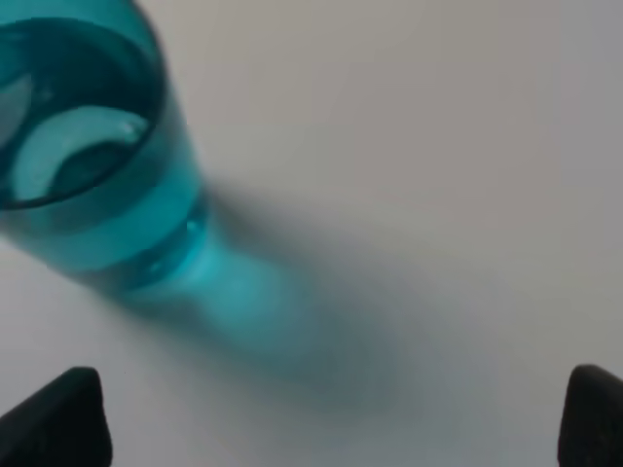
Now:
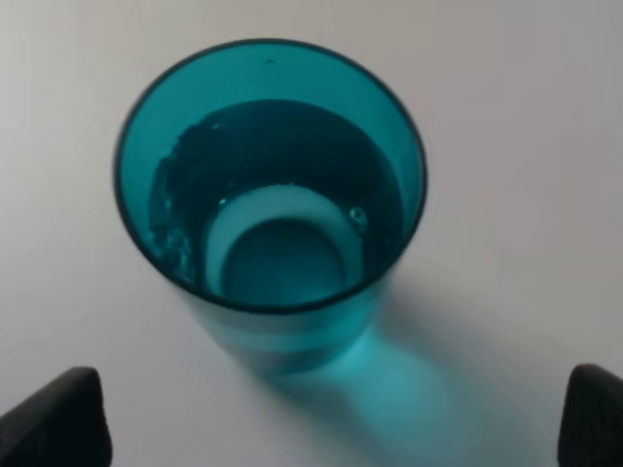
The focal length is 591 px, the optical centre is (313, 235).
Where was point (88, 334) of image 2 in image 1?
out of view
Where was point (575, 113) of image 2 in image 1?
[416, 16]
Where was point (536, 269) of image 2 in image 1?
[383, 168]
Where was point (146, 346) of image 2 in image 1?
[8, 282]
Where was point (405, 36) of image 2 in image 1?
out of view
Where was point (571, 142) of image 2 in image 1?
[412, 45]
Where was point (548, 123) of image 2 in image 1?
[390, 28]
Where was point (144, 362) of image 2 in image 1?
[7, 296]
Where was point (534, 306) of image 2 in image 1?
[382, 201]
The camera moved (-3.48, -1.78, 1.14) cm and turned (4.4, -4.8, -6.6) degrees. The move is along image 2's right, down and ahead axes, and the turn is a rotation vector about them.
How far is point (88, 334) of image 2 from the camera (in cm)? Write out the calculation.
Same point in image 1: out of view, so can't triangulate
Depth ≈ 21.5 cm
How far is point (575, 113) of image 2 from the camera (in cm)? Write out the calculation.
Same point in image 1: (416, 16)
Lens distortion: small
Corrected for the turn = (416, 16) rotated by (-4.4, 4.8, 6.6) degrees = (487, 78)
Parallax in x = 487 − 575 = -88 px
Pixels from centre = 487 − 313 = 174 px
Depth = (focal length × move right − pixels from centre × move ahead) ÷ parallax = (591 × (-3.48) − 174 × 1.14) ÷ (-88) = (-2056.68 − 198.36) ÷ (-88) = -2255.04 ÷ (-88) = 25.6 cm
